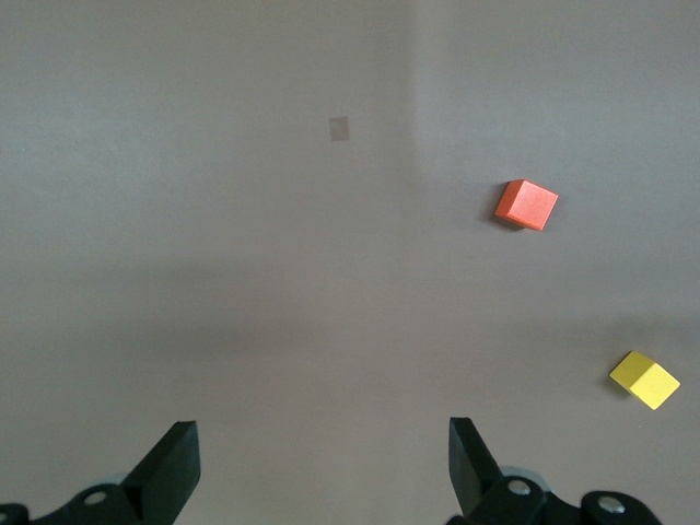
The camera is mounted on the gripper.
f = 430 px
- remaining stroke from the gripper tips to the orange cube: 37 cm.
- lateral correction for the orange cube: Right.
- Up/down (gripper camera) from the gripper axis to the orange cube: Up.
